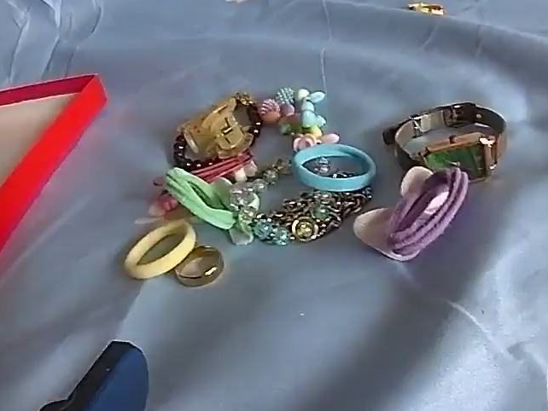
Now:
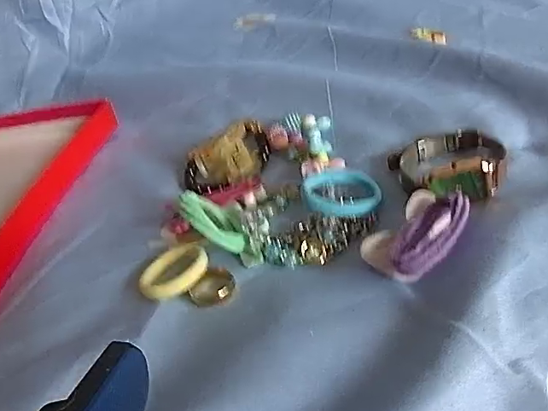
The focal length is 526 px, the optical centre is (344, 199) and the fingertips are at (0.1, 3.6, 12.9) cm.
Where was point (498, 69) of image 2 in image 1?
[496, 42]
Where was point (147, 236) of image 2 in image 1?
[134, 213]
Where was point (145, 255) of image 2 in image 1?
[132, 233]
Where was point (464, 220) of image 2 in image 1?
[462, 196]
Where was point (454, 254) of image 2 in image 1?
[451, 232]
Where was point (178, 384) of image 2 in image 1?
[165, 370]
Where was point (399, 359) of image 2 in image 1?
[393, 342]
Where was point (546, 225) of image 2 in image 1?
[547, 202]
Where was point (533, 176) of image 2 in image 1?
[533, 152]
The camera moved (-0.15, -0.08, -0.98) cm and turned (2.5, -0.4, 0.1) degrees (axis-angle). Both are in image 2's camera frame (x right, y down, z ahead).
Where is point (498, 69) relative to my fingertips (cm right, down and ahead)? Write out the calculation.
Same point in image 1: (496, 42)
Lens distortion: too large to triangulate
Depth ≈ 32.8 cm
Right of the camera ≈ 10.1 cm
Down from the camera ≈ -8.6 cm
Offset = (right, down, depth) - fingertips = (10.1, -8.6, 32.8) - (0.1, 3.6, 12.9) = (10.0, -12.2, 19.9) cm
Between the fingers? no
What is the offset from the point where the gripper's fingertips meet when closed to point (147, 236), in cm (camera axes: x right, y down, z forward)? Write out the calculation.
Same point in image 1: (134, 213)
Lens distortion: too large to triangulate
Depth ≈ 29.2 cm
Right of the camera ≈ -11.6 cm
Down from the camera ≈ 2.2 cm
Offset = (right, down, depth) - fingertips = (-11.6, 2.2, 29.2) - (0.1, 3.6, 12.9) = (-11.7, -1.4, 16.3) cm
Between the fingers? no
